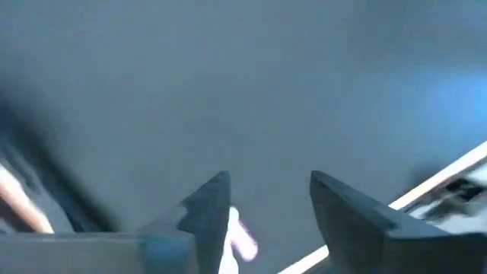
1. Camera view: the bottle at (243,237) left or right of the gripper?
Left.
2. how much further forward from the gripper tips to the bottle at (243,237)
A rough figure will do.
16 cm.
